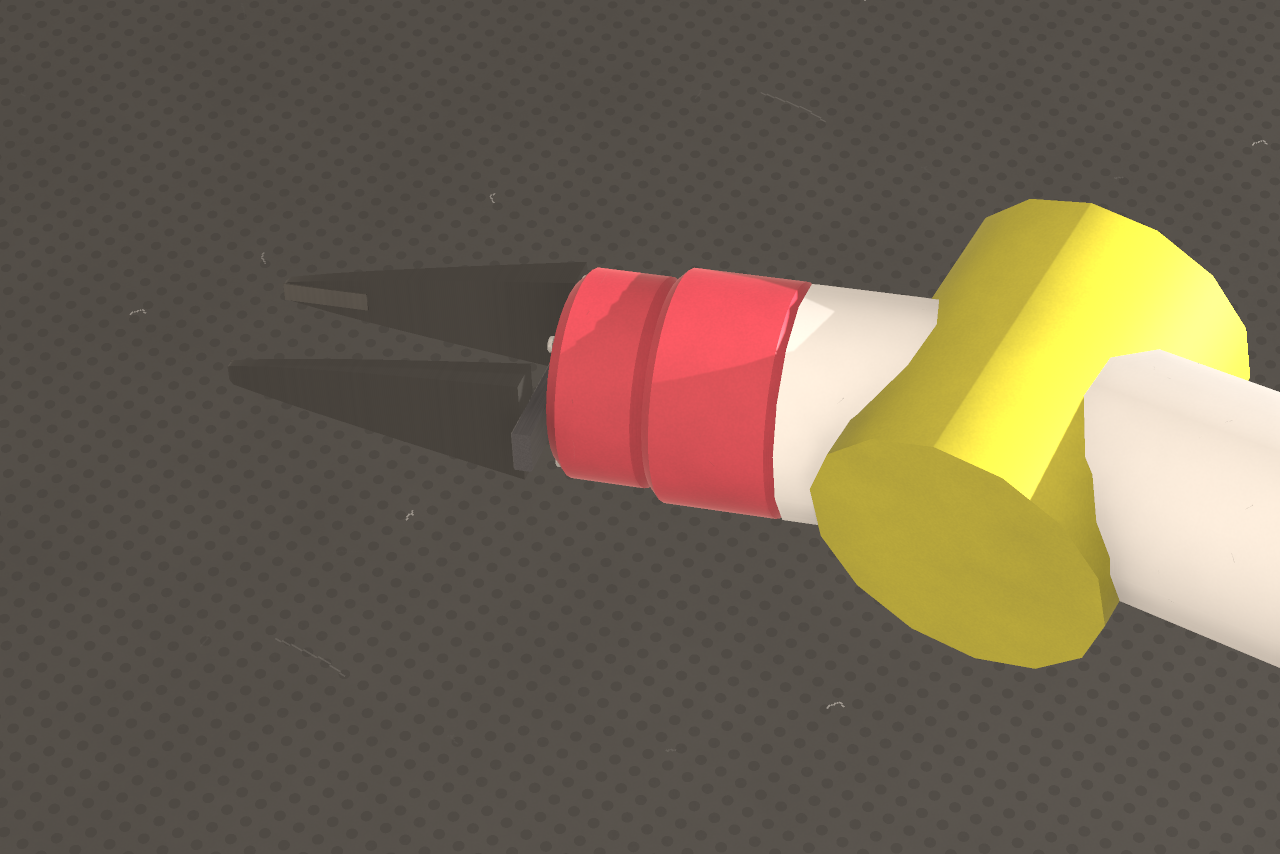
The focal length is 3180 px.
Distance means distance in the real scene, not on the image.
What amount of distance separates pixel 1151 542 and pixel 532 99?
58.6 cm

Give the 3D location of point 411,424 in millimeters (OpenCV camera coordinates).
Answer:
(-69, -1, 965)

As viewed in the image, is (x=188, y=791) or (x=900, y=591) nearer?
(x=900, y=591)

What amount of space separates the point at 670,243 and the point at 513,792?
274 mm

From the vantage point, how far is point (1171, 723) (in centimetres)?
120.5

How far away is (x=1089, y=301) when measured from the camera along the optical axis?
910 mm

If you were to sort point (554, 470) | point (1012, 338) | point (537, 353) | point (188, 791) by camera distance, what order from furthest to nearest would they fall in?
point (554, 470) > point (188, 791) > point (537, 353) > point (1012, 338)

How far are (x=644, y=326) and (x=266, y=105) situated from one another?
50.0cm

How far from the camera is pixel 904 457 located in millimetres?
891

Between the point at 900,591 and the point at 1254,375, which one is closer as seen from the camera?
the point at 900,591

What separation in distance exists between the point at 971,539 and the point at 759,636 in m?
0.335

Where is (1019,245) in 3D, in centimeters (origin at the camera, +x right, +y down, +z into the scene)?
(11.1, -5.3, 93.0)

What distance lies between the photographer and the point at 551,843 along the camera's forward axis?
3.861 feet

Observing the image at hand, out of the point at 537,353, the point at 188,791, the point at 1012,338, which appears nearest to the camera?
the point at 1012,338

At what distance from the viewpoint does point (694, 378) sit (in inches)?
36.57

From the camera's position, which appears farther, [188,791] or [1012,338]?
[188,791]

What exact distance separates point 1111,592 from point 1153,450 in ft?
0.151

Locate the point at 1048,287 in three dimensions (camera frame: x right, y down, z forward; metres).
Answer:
(0.117, -0.040, 0.913)

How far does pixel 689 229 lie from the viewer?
1354mm

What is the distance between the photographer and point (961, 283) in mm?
934

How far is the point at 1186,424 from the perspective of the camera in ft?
2.872

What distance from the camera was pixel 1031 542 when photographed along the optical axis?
2.915 feet

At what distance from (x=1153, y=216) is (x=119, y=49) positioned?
0.463 metres
